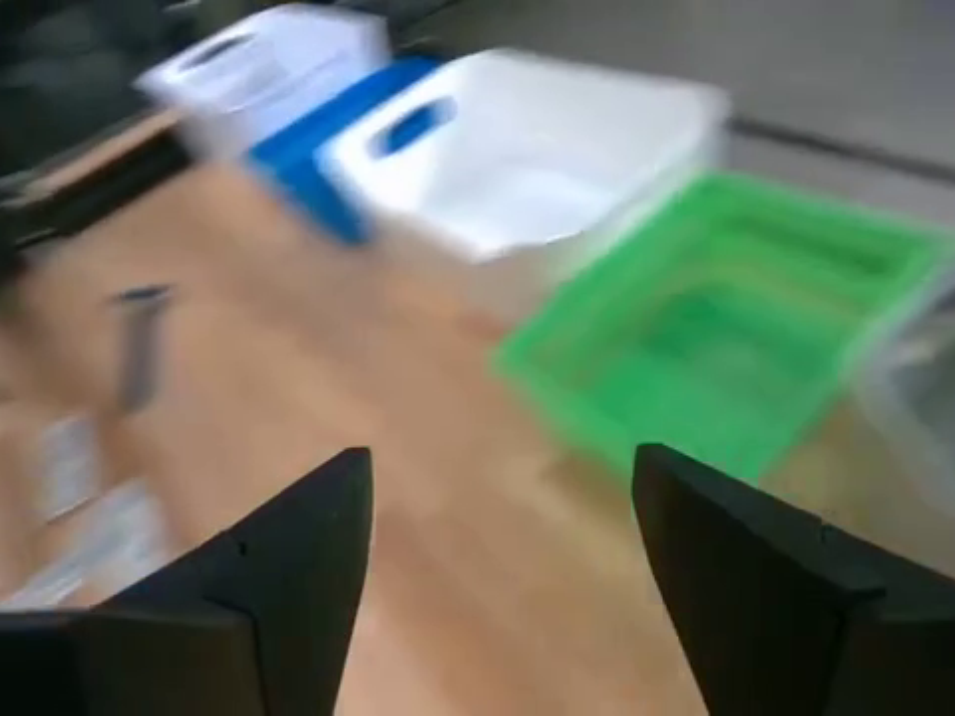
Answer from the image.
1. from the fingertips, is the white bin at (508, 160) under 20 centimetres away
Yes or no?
no
